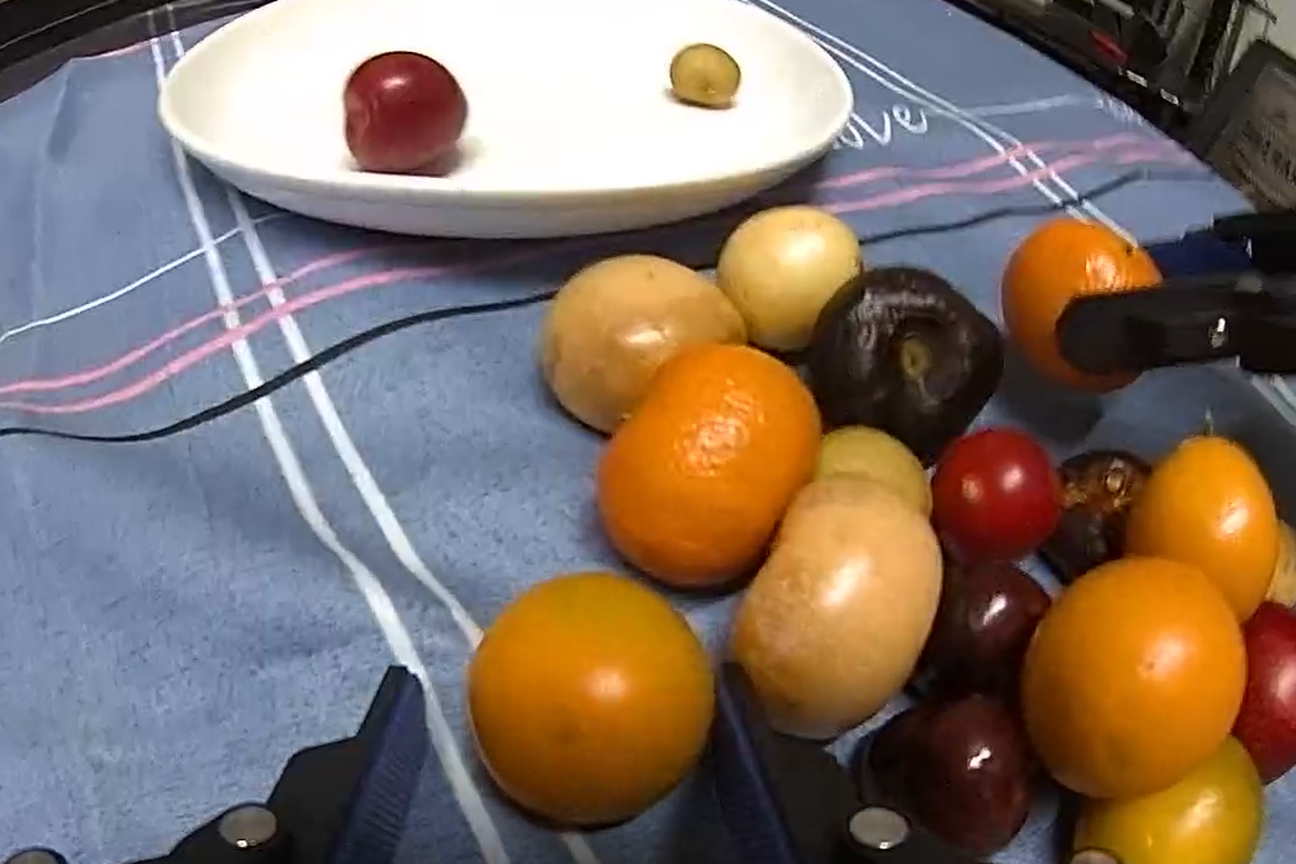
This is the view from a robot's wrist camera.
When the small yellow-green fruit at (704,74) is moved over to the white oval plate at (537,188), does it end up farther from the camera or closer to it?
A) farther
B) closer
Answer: B
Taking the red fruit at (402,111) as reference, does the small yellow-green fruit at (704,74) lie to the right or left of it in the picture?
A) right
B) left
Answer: A
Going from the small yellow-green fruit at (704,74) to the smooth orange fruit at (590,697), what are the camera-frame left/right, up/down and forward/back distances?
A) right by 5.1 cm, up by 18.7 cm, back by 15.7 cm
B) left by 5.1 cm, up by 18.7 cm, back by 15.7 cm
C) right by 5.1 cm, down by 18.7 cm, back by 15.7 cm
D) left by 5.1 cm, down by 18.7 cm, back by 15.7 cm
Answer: D
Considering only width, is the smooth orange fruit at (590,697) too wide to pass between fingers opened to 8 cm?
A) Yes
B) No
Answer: B
